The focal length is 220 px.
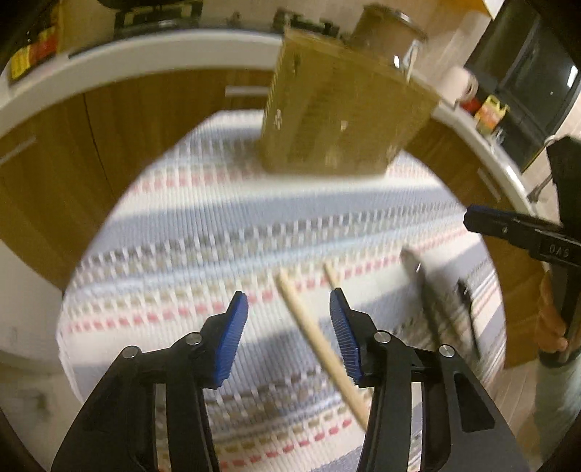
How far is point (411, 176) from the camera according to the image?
321mm

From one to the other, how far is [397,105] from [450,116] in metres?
0.649

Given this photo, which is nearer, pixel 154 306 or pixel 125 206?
pixel 154 306

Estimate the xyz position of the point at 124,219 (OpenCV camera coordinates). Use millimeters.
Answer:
(-149, -19, 159)

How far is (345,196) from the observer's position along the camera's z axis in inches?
9.71

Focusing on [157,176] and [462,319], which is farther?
[462,319]

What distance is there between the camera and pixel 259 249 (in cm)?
18.5

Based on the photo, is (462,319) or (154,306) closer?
(154,306)

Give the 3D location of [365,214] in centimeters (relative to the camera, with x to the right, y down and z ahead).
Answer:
(8.5, -3.0, 24.2)

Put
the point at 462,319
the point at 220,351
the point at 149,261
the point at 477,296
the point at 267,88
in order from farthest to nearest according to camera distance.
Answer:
the point at 267,88, the point at 477,296, the point at 462,319, the point at 149,261, the point at 220,351

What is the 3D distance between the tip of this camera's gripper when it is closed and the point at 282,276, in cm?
4.9

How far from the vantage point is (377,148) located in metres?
0.233

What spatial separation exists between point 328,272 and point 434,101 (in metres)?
0.226

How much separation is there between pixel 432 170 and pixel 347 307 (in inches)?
36.26

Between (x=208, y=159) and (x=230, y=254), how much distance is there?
11.4 centimetres

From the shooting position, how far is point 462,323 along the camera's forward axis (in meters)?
0.208

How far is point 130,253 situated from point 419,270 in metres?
0.291

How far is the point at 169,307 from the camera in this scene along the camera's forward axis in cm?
14.1

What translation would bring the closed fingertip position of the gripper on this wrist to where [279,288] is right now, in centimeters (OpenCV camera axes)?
(-0.9, 0.3, 4.2)

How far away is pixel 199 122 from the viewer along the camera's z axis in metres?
0.308

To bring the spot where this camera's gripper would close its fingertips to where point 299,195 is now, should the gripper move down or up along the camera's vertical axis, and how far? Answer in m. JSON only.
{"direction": "up", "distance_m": 0.081}

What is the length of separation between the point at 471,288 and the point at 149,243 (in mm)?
398

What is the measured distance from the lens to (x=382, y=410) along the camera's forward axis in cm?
4.4

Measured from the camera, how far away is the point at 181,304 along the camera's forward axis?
0.476 feet

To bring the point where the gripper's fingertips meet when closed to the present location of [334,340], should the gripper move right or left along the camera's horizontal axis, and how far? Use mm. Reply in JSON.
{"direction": "right", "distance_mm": 36}

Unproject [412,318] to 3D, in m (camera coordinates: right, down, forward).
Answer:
(0.123, 0.079, 0.192)

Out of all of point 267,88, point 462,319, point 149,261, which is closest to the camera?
point 149,261
